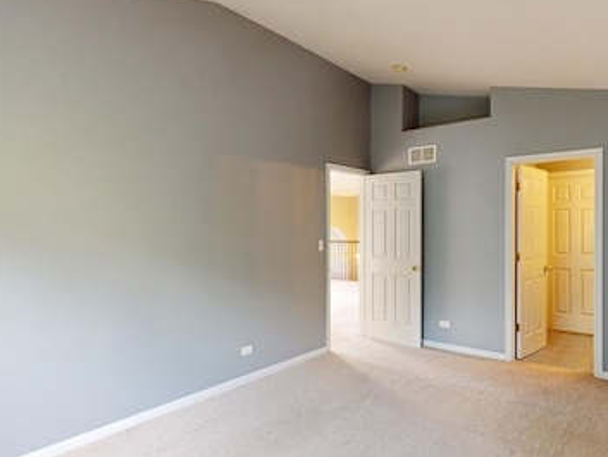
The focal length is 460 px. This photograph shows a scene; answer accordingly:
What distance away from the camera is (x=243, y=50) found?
13.4 ft

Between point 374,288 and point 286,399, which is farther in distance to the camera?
point 374,288

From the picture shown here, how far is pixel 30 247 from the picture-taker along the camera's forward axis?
2840mm

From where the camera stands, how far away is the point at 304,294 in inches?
184

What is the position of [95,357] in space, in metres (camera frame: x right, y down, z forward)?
(-1.37, 0.86, 3.13)

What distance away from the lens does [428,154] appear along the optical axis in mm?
5029

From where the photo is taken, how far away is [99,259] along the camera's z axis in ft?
10.3

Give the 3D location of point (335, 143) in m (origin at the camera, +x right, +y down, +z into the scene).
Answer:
(0.36, -0.93, 5.03)

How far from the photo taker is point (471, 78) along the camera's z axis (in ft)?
14.4

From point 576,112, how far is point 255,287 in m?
3.34

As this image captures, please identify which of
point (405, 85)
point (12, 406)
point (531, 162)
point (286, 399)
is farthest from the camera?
point (405, 85)

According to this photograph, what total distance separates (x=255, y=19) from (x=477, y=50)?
1.91m

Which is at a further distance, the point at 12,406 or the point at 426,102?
the point at 426,102

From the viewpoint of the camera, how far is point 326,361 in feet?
15.2

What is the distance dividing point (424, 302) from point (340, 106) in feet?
7.87

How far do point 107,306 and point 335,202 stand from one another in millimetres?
10386

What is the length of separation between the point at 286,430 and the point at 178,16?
3.15m

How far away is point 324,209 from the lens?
16.1 feet

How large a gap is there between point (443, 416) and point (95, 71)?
133 inches

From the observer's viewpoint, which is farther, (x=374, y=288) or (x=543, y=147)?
(x=374, y=288)

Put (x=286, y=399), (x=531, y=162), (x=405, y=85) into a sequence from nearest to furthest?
1. (x=286, y=399)
2. (x=531, y=162)
3. (x=405, y=85)

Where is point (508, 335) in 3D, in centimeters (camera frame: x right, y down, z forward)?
(208, 108, 447)

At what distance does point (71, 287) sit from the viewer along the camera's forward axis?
119 inches
